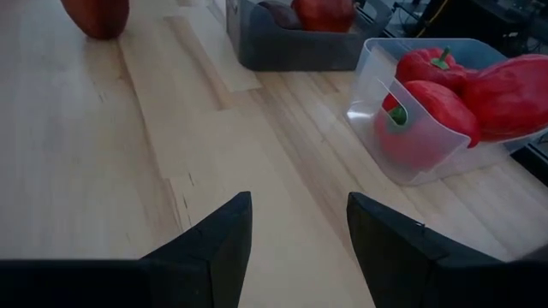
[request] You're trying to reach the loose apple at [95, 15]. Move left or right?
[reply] left
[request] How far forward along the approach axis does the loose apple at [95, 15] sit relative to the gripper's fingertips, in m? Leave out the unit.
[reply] 0.228
